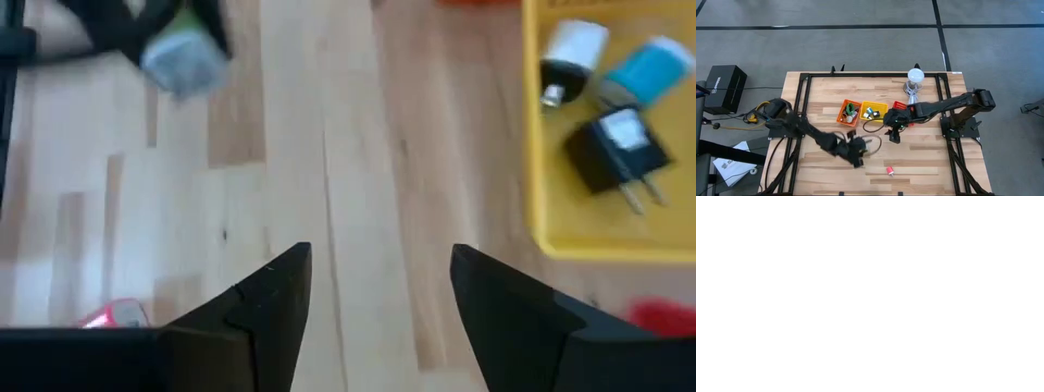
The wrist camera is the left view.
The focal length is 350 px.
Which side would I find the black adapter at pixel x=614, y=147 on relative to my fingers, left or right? right
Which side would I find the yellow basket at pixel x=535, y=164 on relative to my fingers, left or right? right
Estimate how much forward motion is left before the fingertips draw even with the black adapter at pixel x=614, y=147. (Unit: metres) 0.08
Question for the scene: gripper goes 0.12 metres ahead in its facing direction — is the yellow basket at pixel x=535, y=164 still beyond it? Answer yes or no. no
